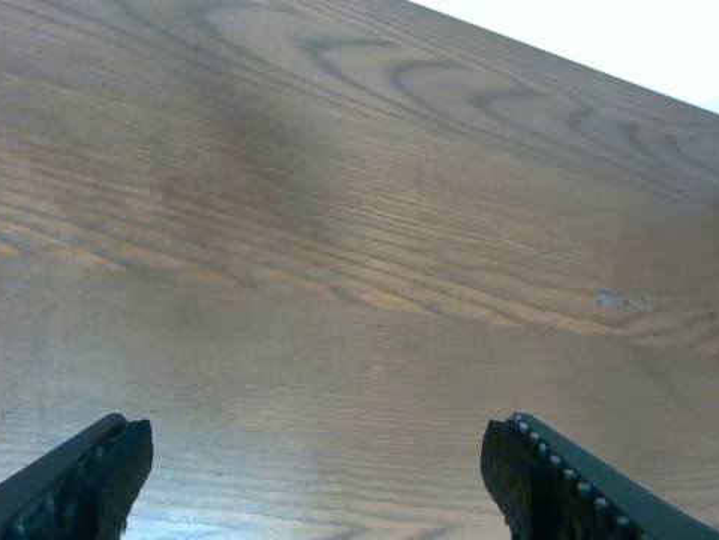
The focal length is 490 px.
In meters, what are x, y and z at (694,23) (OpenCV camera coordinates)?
(0.380, -0.281, 0.583)

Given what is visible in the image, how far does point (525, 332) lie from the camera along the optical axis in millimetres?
499

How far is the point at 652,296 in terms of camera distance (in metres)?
0.588

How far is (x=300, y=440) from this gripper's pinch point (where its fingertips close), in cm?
30.9

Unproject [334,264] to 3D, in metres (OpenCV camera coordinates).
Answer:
(-0.023, -0.005, 0.432)

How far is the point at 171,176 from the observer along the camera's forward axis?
39.0cm

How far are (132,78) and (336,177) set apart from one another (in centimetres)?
19.5

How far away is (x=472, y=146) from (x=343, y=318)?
0.804ft

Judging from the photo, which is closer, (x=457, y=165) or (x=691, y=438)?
(x=457, y=165)

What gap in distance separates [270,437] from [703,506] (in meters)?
0.479

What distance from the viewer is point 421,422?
43.1 cm

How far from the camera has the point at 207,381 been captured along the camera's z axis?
36.5cm

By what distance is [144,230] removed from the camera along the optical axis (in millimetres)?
372

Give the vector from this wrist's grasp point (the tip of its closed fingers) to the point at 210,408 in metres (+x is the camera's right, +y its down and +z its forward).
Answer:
(-0.105, 0.071, 0.267)

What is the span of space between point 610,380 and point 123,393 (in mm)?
474

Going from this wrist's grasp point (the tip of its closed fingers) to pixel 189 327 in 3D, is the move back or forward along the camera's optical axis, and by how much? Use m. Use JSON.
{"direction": "forward", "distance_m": 0.274}

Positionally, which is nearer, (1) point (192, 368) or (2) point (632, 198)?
(1) point (192, 368)

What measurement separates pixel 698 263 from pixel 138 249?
0.652 meters

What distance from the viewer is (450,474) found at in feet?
1.410

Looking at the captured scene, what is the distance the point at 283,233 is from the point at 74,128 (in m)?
0.187

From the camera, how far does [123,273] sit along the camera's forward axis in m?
0.358

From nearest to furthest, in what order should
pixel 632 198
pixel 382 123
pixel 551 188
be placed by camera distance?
pixel 382 123, pixel 551 188, pixel 632 198

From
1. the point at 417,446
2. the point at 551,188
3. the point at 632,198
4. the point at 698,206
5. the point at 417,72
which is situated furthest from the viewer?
the point at 698,206

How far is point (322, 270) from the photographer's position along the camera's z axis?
426mm

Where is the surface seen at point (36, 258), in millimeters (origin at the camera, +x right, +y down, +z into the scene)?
(-236, -8, 335)

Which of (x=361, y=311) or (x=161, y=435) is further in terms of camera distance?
(x=361, y=311)

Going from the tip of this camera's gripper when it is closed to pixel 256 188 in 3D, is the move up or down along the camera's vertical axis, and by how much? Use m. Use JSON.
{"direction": "up", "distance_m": 0.105}
